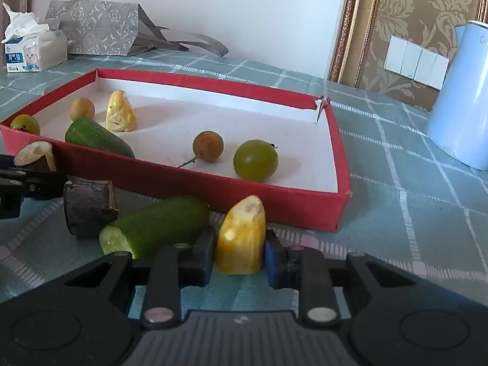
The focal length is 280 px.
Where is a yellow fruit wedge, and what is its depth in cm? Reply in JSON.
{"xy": [241, 236], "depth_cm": 12.3}
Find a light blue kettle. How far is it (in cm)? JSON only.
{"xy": [471, 117], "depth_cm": 32.5}
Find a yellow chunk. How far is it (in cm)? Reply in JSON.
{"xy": [121, 119], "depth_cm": 25.6}
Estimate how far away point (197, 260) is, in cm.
9.4
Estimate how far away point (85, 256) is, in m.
0.146
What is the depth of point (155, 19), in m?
0.770
